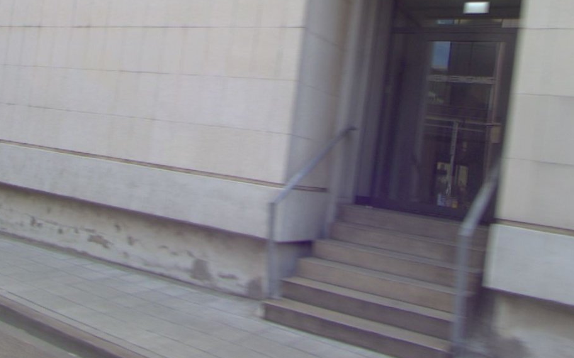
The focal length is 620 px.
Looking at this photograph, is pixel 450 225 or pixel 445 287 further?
pixel 450 225

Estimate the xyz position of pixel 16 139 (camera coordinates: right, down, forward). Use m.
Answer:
(-3.56, -0.50, 7.95)

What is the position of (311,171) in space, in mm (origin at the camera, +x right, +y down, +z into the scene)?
(249, -72, 6546)

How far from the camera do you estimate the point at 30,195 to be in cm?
789

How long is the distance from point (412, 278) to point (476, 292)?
56 cm

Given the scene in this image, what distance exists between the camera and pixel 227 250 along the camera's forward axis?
644cm

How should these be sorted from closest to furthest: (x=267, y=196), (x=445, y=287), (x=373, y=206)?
1. (x=445, y=287)
2. (x=267, y=196)
3. (x=373, y=206)

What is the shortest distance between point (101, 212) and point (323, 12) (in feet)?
11.3

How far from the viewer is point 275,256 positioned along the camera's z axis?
6.24 meters

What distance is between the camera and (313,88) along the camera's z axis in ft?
20.8

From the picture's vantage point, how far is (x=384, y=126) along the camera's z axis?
28.7 ft

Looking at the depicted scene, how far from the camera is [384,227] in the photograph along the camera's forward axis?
6.66 meters

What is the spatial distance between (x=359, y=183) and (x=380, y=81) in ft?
4.12

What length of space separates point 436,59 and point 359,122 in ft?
13.3

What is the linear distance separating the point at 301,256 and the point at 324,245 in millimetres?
506

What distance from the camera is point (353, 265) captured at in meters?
6.10

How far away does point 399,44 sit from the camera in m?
8.96

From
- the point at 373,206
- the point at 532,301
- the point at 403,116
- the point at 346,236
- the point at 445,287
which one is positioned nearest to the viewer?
the point at 532,301

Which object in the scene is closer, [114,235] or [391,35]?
[114,235]

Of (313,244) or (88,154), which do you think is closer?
(313,244)

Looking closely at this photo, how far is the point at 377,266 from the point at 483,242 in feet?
3.51

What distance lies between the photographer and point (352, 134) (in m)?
7.20

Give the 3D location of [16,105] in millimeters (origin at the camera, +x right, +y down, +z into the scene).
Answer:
(-3577, -934, 7977)
